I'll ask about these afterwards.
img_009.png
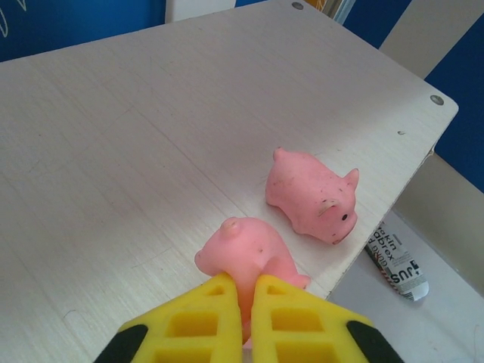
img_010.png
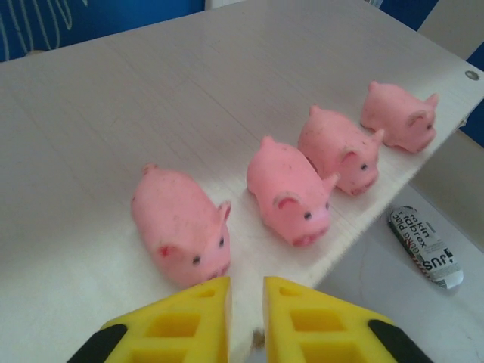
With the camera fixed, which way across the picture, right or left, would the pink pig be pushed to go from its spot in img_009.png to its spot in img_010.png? left
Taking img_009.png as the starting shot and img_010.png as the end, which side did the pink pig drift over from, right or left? right
